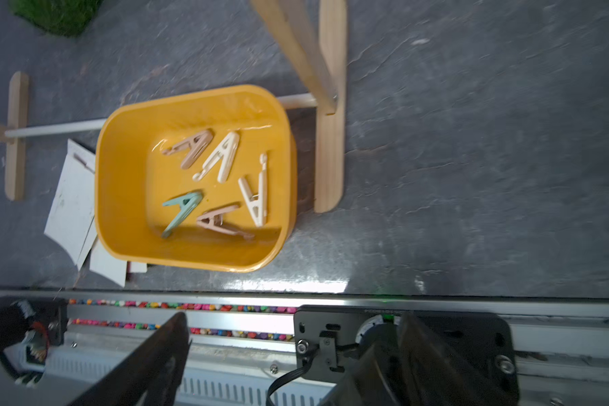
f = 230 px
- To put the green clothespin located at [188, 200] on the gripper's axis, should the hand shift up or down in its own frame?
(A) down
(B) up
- A
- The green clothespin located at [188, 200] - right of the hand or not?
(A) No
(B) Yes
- A
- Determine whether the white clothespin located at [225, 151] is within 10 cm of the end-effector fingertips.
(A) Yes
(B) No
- B
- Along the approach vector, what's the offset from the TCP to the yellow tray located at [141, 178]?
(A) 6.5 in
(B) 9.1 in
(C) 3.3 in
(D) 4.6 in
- B
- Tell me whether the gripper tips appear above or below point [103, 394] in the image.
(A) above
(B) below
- A
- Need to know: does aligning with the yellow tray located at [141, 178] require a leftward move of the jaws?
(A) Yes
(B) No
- A
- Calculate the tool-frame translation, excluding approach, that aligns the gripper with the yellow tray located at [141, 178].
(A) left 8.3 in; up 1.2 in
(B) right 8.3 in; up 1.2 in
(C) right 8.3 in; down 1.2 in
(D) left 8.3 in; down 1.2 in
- D
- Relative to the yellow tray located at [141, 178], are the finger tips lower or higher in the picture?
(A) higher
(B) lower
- B
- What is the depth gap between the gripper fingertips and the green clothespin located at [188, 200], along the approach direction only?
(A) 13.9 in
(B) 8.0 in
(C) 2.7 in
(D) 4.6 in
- B
